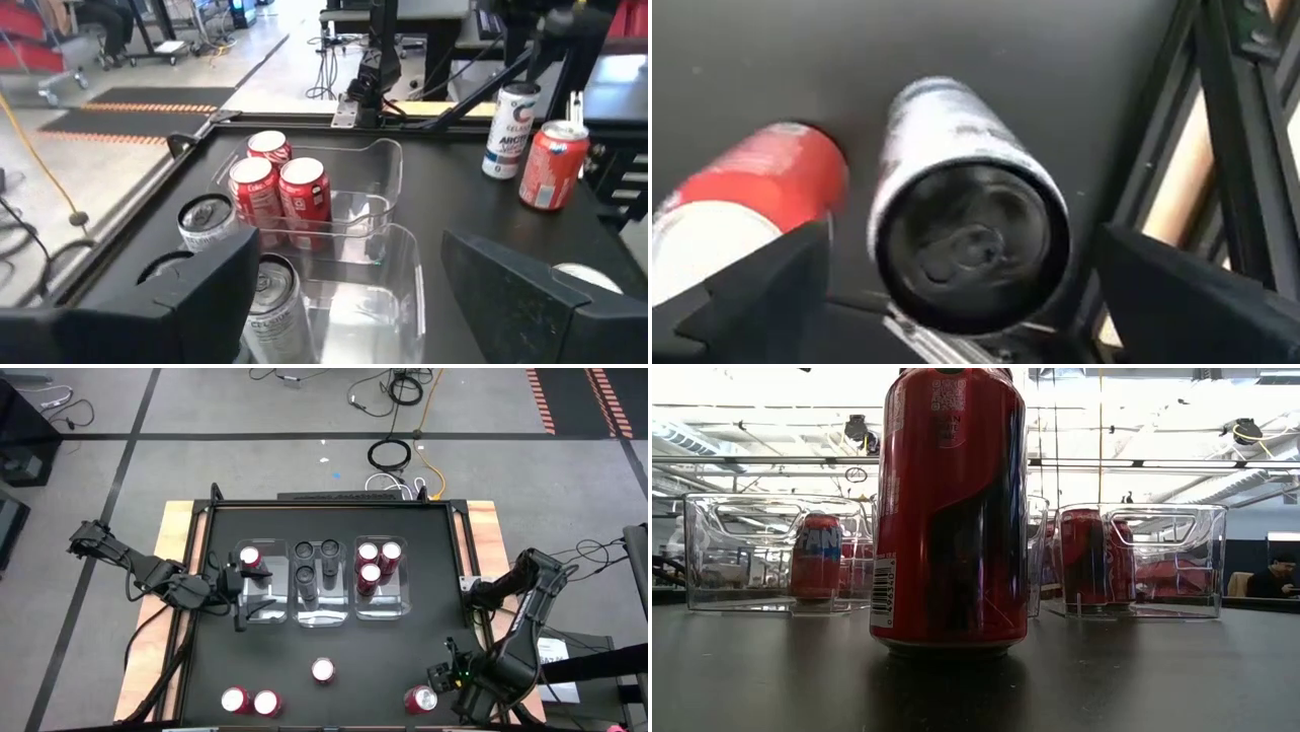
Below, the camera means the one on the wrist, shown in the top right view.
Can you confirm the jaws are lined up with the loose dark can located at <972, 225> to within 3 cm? yes
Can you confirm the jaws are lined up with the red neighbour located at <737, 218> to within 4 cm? no
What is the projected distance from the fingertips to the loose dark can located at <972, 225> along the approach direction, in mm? 24 mm
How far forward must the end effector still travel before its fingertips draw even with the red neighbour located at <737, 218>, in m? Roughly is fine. 0.05 m
